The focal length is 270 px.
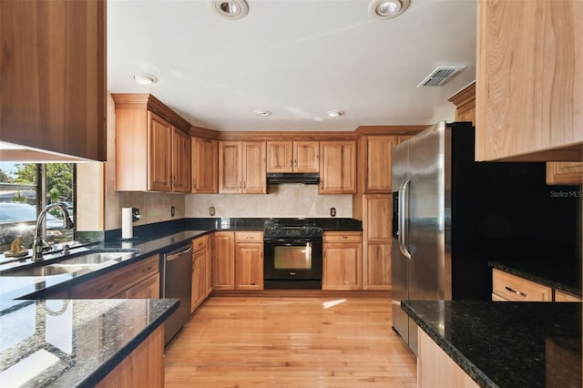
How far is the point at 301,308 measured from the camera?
340 cm

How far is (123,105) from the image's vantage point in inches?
106

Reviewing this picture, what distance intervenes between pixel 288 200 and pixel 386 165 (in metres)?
1.60

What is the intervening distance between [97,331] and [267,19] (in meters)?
1.62

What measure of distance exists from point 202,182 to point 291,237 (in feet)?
4.81

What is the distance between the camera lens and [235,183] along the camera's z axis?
4.07 m

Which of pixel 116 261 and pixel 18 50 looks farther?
pixel 116 261

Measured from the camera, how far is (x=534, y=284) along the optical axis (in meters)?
1.51

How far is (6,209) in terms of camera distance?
1.90m

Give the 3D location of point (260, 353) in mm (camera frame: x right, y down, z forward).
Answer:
(-275, 1400, 2396)

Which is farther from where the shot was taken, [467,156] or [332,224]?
[332,224]

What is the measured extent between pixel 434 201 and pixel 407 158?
0.56 meters

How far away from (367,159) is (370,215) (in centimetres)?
77

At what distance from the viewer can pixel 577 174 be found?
1513 mm

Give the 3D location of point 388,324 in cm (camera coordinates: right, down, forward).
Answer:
(105, 142, 297)

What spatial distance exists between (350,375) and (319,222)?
2467 mm

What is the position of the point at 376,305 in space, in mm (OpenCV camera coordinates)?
(1097, 1437, 3523)

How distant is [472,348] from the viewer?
0.75m

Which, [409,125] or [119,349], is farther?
[409,125]

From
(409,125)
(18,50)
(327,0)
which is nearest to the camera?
(18,50)

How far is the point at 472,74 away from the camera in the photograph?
219 centimetres

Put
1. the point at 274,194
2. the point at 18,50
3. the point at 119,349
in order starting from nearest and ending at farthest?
the point at 18,50
the point at 119,349
the point at 274,194

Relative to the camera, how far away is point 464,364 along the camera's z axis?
27.4 inches
